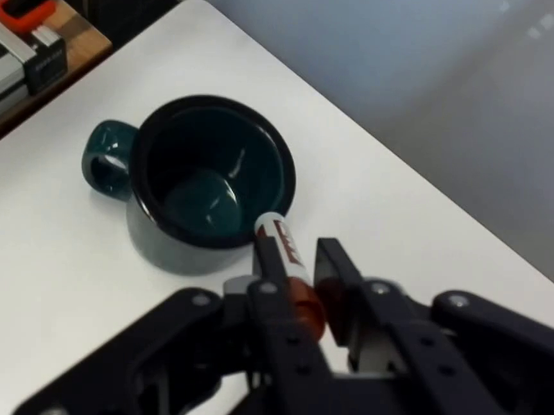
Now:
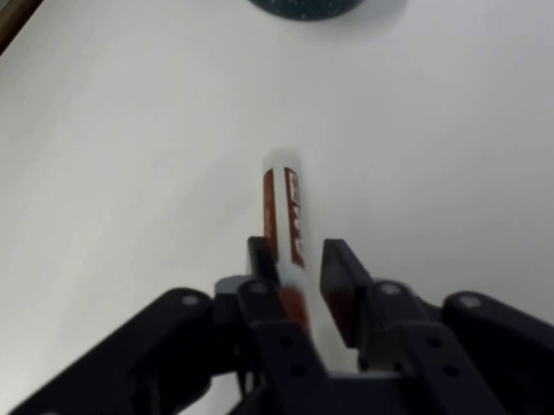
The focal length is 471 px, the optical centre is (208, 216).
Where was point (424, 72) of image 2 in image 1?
hidden
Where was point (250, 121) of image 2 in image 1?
hidden
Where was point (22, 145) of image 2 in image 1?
out of view
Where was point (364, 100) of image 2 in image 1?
hidden
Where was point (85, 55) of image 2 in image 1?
out of view
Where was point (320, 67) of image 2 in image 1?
hidden
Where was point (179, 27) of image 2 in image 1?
[58, 245]
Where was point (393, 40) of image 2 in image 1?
hidden
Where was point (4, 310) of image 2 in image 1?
out of view
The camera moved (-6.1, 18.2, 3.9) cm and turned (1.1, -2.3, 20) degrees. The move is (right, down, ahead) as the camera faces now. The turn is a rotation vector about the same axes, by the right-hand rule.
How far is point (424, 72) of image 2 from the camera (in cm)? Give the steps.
Match in image 1: hidden, so can't triangulate
Depth by eye ~ 29.0 cm
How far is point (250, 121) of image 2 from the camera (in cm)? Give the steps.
Match in image 1: hidden, so can't triangulate
Depth by eye ~ 27.2 cm
